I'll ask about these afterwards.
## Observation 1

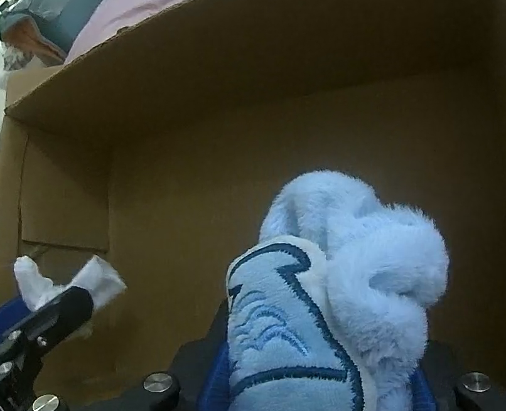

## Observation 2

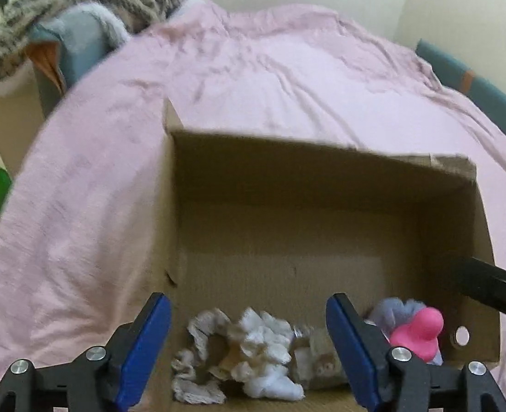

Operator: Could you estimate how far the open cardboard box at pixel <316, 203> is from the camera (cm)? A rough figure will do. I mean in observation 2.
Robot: 28 cm
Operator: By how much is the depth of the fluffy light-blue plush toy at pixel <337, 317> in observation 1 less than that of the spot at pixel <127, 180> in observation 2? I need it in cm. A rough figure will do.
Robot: 25 cm
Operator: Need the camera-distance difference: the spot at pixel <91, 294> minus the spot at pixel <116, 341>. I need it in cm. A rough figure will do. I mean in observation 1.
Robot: -8 cm
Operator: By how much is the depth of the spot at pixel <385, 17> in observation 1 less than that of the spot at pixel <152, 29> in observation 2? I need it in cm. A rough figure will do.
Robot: 45 cm
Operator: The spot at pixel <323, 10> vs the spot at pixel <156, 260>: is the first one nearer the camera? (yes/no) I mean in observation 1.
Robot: yes
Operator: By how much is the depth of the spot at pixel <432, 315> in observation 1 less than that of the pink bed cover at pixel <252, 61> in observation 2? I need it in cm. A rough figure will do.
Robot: 66 cm
